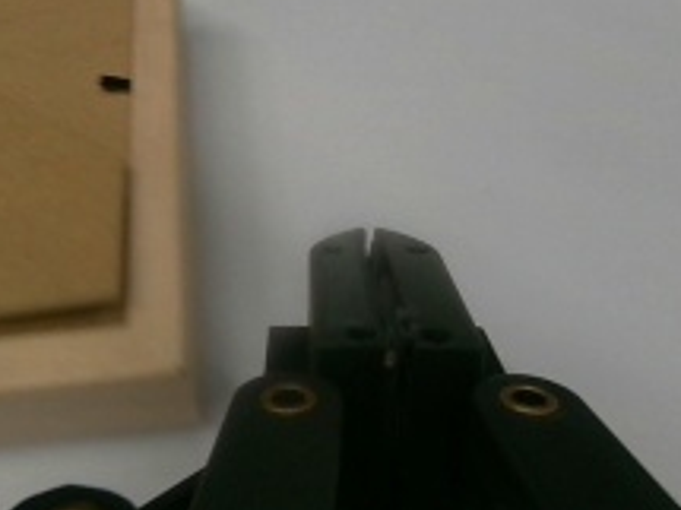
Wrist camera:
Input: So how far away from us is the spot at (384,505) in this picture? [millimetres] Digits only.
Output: 76
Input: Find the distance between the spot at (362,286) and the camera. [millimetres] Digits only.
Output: 85
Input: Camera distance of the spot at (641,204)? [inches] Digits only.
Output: 6.4
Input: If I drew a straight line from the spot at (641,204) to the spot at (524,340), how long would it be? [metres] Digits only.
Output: 0.049
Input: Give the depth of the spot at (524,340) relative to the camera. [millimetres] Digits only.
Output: 142
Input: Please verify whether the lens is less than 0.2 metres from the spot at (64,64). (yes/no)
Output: Yes
